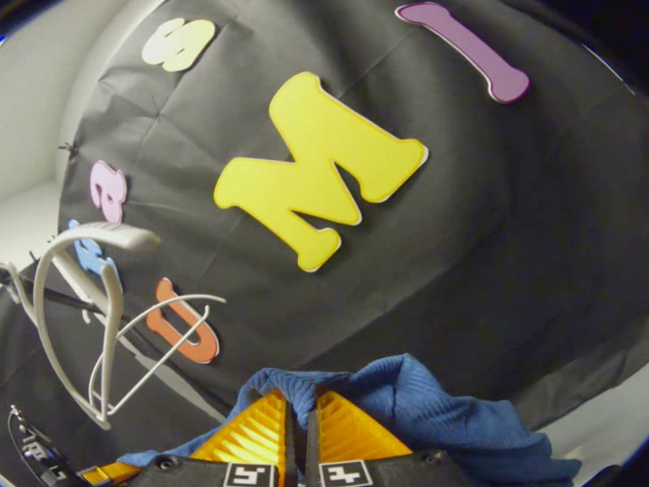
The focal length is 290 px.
nearer the camera, the spot at (x=198, y=206) or the spot at (x=470, y=280): the spot at (x=470, y=280)
measured depth of the spot at (x=250, y=197): 0.524 metres
the spot at (x=229, y=354) depth from viewpoint: 0.695 metres
the spot at (x=230, y=160) depth: 0.521 metres
the spot at (x=250, y=197)–the spot at (x=202, y=192) distance: 0.136 metres
the spot at (x=470, y=280) → the spot at (x=229, y=354) length: 0.649 metres
distance from camera to the spot at (x=517, y=381): 0.509 metres
